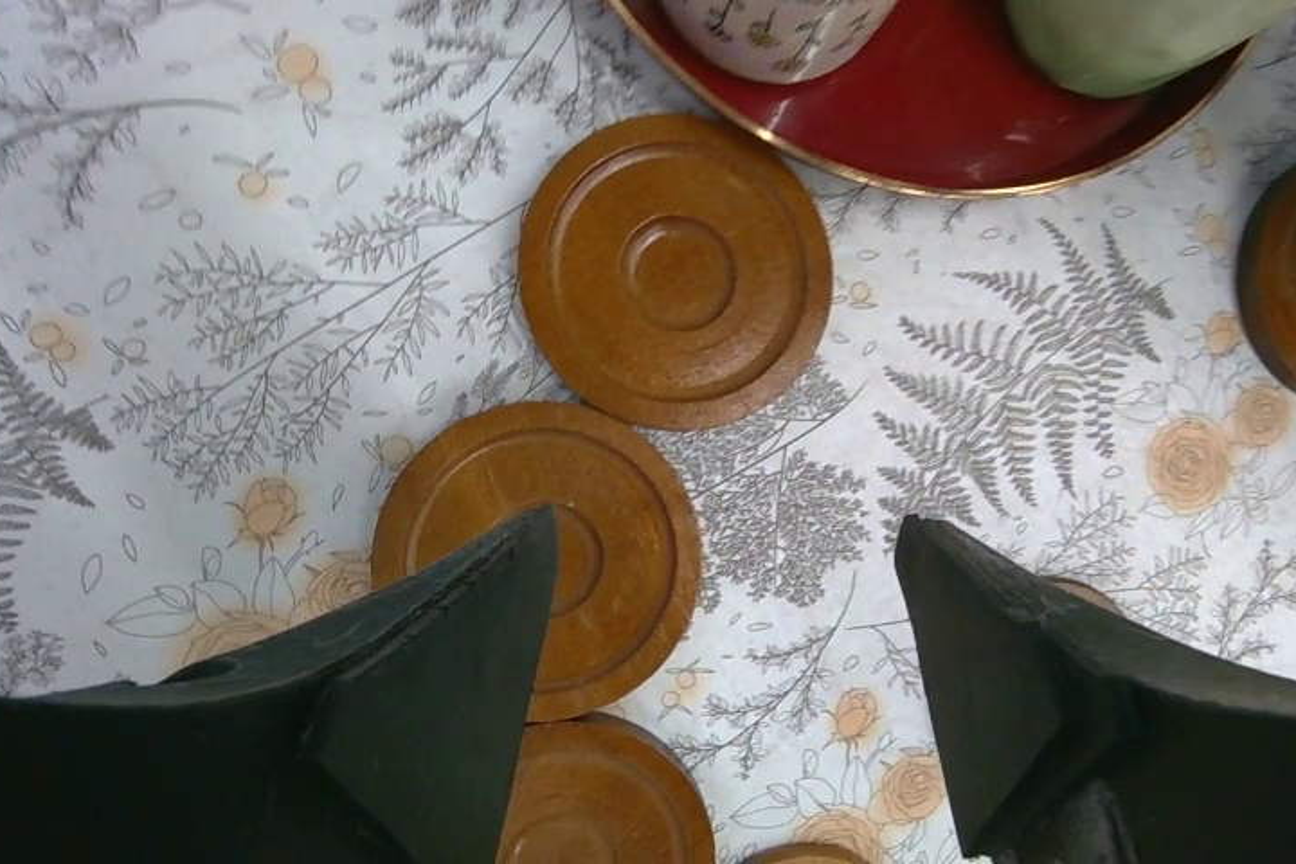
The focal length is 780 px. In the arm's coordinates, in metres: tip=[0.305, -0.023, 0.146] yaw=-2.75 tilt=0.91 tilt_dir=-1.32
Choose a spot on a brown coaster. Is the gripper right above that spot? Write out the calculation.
Brown coaster: at (677, 261)
Going straight down, the gripper lands at: (672, 500)
Error right in the picture ≈ 0.002 m
Error up in the picture ≈ 0.084 m
Picture right, in the arm's axes = (cos(yaw), sin(yaw)) = (cos(-2.75), sin(-2.75)) = (-0.924, -0.382)
Picture up, in the arm's axes = (-sin(yaw), cos(yaw)) = (0.382, -0.924)
Move = error right × picture right + error up × picture up = 0.002 × (-0.924, -0.382) + 0.084 × (0.382, -0.924) = (0.030, -0.078) m
New position = tip + move = (0.305, -0.023) + (0.030, -0.078) = (0.335, -0.101) m
Distance to move = √(0.030² + (-0.078)²) = 0.084 m
Lined up (within 0.02 m)? 0.084 ≥ 0.02, so no
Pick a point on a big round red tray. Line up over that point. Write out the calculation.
Big round red tray: at (936, 117)
Going straight down, the gripper lands at: (672, 500)
Error right in the picture ≈ 0.099 m
Error up in the picture ≈ 0.143 m
Picture right, in the arm's axes = (cos(yaw), sin(yaw)) = (cos(-2.75), sin(-2.75)) = (-0.924, -0.382)
Picture up, in the arm's axes = (-sin(yaw), cos(yaw)) = (0.382, -0.924)
Move = error right × picture right + error up × picture up = 0.099 × (-0.924, -0.382) + 0.143 × (0.382, -0.924) = (-0.037, -0.170) m
New position = tip + move = (0.305, -0.023) + (-0.037, -0.170) = (0.268, -0.193) m
Distance to move = √((-0.037)² + (-0.170)²) = 0.174 m
Lined up before moving (within 0.02 m)? 0.174 ≥ 0.02, so no
